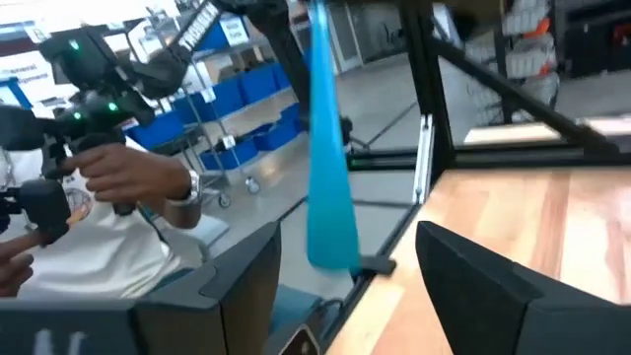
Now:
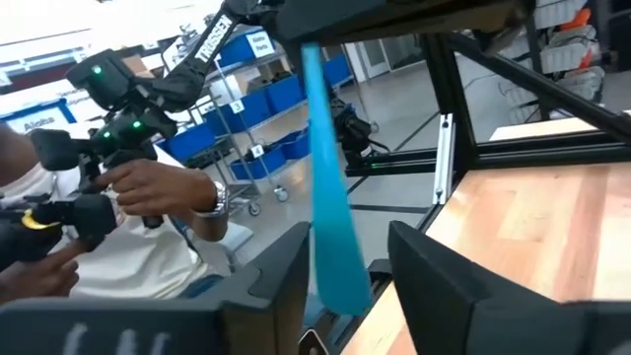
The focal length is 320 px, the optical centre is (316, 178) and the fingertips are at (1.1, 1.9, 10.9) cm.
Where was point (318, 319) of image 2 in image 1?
[309, 316]
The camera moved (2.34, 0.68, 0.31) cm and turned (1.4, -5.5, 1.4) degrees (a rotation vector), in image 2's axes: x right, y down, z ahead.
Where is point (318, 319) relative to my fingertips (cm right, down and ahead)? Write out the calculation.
In image 1: (309, 316)
Lens distortion: small
Corrected for the turn = (309, 316) rotated by (-1.4, 5.5, -1.4) degrees = (343, 326)
Parallax in x = 343 - 318 = 25 px
Pixels from centre = 343 - 316 = 27 px
Depth = (focal length * move right - pixels from centre * move ahead) / parallax = (320 * 2.34 - 27 * 0.31) / 25 = (748.8 - 8.37) / 25 = 740.43 / 25 = 29.6 cm
Right of the camera ≈ 0.2 cm
Down from the camera ≈ 13.2 cm
Offset = (right, down, depth) - fingertips = (0.2, 13.2, 29.6) - (1.1, 1.9, 10.9) = (-0.9, 11.3, 18.7) cm
Between the fingers? no
